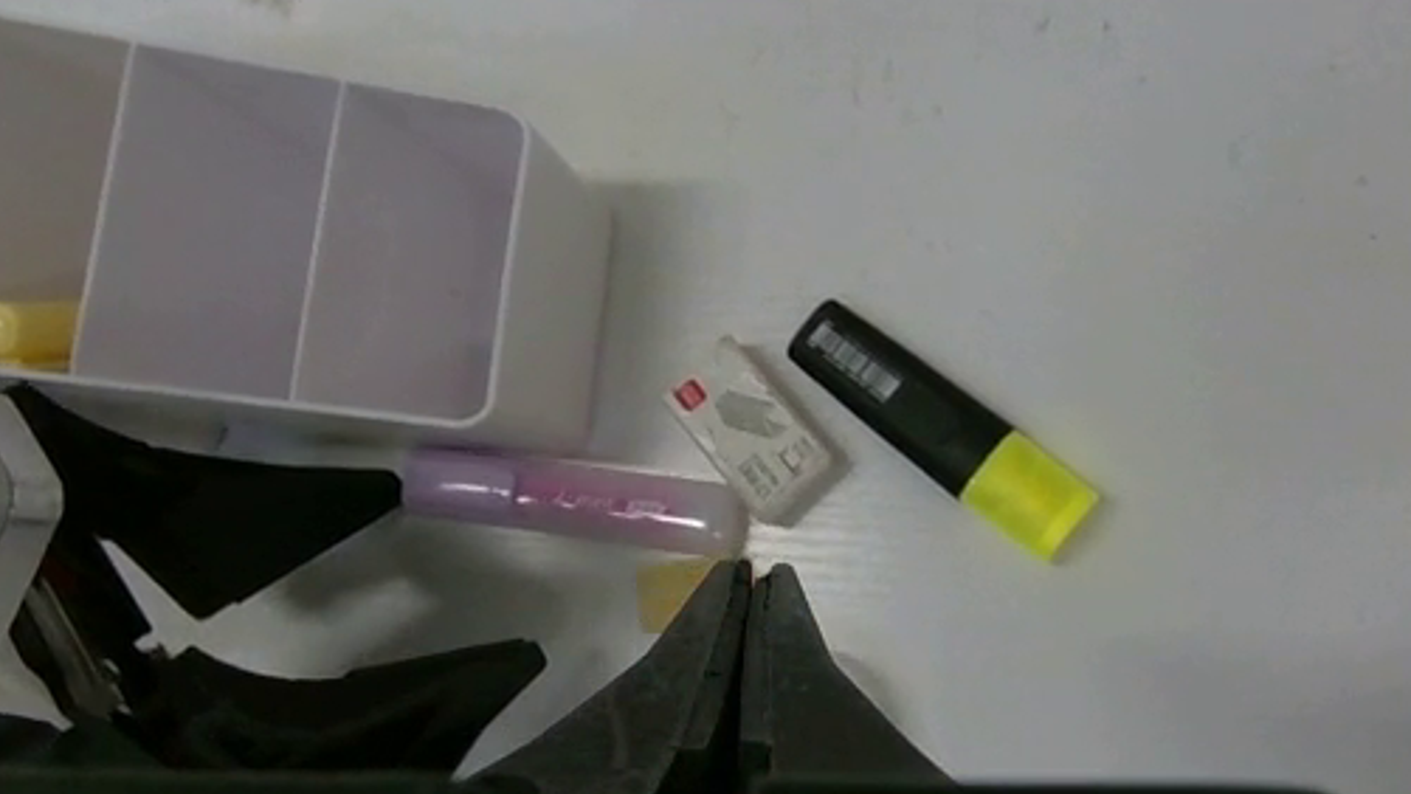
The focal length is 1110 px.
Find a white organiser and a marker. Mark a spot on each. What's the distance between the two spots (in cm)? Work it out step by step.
White organiser: pixel (285, 240), depth ≈ 35.2 cm
Marker: pixel (987, 465), depth ≈ 32.7 cm
Difference in the image plane ≈ 23.1 cm
Depth difference = 35.2 - 32.7 = 2.5 cm
Total distance = √(difference in the image plane² + depth difference²) = √(23.1² + 2.5²) = 23.2 cm
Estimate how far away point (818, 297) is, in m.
0.36
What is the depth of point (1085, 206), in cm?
34.7
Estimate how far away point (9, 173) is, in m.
0.31
